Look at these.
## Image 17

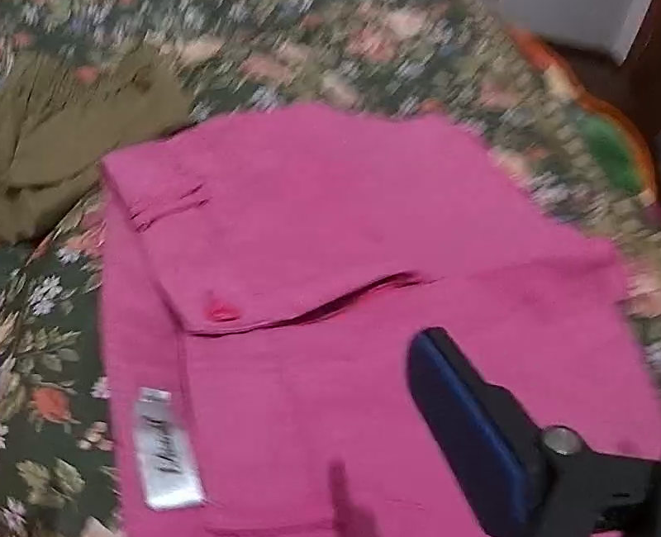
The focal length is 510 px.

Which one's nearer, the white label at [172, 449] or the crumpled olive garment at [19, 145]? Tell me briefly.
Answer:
It's the white label.
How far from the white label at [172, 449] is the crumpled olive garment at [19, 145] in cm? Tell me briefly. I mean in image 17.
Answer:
Looks like 33.3 cm.
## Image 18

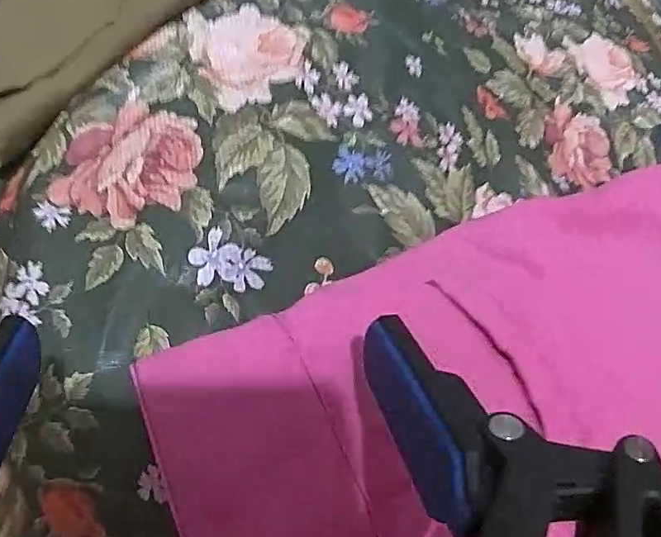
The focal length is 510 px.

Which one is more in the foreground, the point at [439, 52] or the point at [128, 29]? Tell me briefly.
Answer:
Closer: the point at [128, 29]
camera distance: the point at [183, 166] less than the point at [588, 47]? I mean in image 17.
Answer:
Yes
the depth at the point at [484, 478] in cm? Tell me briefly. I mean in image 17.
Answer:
The point at [484, 478] sits about 8.5 cm away.
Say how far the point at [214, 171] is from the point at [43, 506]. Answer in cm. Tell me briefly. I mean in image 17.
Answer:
Somewhere around 22.6 cm.
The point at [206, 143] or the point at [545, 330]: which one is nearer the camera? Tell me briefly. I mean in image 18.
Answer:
Looks like the point at [545, 330].
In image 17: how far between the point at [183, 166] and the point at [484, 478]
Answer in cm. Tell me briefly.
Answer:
Around 28.0 cm.
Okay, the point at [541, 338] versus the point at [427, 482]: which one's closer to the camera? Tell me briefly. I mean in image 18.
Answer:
the point at [427, 482]
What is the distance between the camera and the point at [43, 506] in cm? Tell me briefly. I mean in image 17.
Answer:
It's 16.1 cm away.
